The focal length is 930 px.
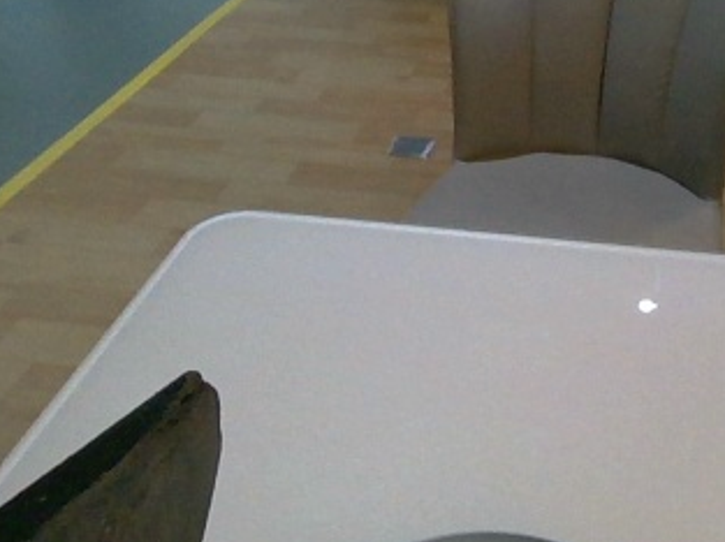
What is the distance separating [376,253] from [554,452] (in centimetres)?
27.4

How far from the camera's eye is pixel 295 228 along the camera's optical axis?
83.4 centimetres

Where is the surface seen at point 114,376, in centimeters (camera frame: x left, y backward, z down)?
(16.8, -67.8, 7.2)

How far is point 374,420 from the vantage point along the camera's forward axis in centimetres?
61.6

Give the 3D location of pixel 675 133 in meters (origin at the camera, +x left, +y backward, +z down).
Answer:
(-0.439, -1.248, -0.194)

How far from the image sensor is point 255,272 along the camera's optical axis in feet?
2.560

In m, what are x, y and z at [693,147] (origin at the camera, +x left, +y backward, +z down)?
(-0.457, -1.223, -0.171)

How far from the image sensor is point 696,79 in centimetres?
117.4

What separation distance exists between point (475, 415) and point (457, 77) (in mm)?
751

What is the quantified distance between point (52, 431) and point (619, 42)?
2.945ft

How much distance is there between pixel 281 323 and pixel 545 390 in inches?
8.28

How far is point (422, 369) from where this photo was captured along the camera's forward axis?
654 millimetres

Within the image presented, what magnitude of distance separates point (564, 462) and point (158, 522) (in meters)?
0.504

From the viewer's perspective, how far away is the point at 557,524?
1.711 feet

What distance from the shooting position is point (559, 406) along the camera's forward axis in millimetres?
607

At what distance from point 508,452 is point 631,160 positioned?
85.1 cm

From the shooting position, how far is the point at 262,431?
2.026 feet

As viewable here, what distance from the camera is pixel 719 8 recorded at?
3.611 ft
